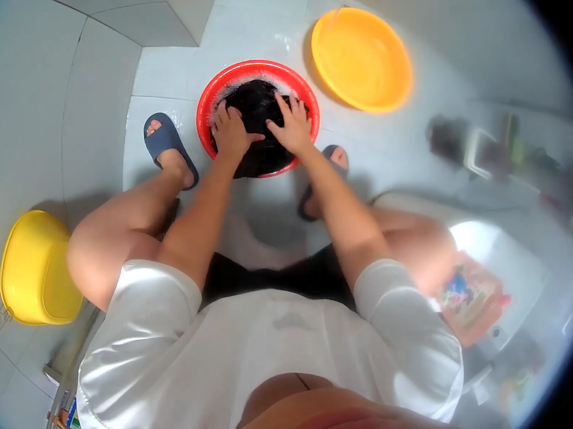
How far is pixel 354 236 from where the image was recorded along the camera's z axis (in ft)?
1.22

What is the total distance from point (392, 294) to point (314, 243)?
0.60m

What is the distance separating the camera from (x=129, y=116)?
0.59 metres

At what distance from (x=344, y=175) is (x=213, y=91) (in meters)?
0.52

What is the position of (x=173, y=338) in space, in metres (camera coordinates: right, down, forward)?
(-0.123, 0.143, 0.198)

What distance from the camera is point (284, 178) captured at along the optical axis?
80.1 cm

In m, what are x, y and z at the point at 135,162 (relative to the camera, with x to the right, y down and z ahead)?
(-0.521, -0.184, 0.624)

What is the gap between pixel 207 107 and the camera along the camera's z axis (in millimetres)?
578

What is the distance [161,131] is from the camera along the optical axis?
1.994ft

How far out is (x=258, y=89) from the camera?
1.905ft

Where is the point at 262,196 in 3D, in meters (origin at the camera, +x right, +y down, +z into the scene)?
(-0.082, -0.064, 0.766)

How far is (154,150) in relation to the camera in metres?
0.61

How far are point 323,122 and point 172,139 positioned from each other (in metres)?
0.54

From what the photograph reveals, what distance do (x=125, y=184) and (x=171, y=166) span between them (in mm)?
263

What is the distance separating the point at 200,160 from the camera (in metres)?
0.76

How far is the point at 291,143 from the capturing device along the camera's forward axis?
0.50 meters
